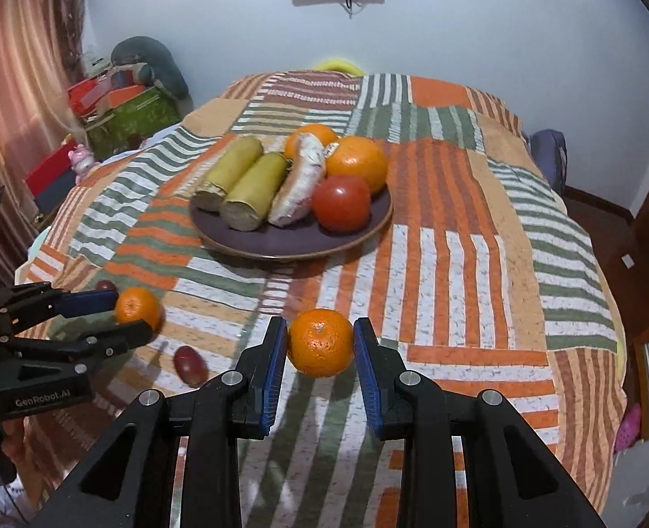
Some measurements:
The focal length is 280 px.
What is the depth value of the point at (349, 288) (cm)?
19.7 cm
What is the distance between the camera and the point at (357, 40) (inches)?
36.8 in
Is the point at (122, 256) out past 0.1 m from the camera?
yes
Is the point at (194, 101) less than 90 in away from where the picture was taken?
yes
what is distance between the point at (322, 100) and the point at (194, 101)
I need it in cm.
131.2 cm
